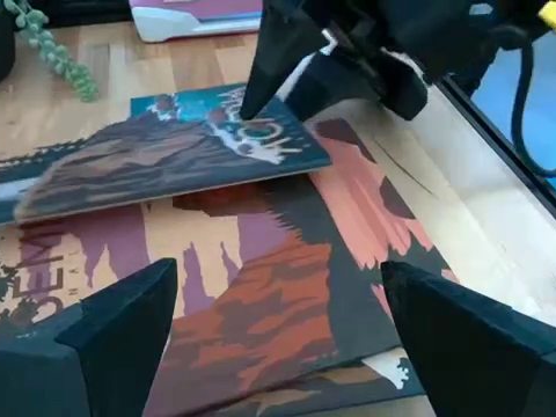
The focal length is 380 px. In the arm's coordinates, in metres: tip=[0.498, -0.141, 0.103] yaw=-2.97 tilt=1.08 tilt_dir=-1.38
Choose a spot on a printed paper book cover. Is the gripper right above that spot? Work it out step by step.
Printed paper book cover: at (282, 242)
Where the gripper would land: (279, 385)
Error right in the image ≈ 0.005 m
Error up in the image ≈ 0.084 m
Image right, in the arm's axes = (cos(yaw), sin(yaw)) = (cos(-2.97), sin(-2.97)) = (-0.985, -0.171)
Image up, in the arm's axes = (-sin(yaw), cos(yaw)) = (0.171, -0.985)
Move = error right × image right + error up × image up = 0.005 × (-0.985, -0.171) + 0.084 × (0.171, -0.985) = (0.009, -0.084) m
Goal = tip + move = (0.498, -0.141) + (0.009, -0.084) = (0.507, -0.225) m
Length of the move = √(0.009² + (-0.084)²) = 0.084 m
Lined up (within 0.02 m)? 0.084 ≥ 0.02, so no
